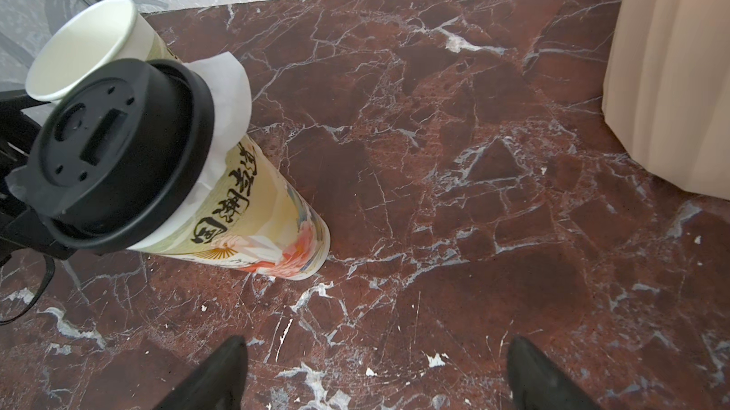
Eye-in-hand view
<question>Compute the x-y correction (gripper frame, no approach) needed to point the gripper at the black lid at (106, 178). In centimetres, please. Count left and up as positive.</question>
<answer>10.1, 3.6</answer>
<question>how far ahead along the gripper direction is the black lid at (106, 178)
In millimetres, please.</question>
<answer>38</answer>
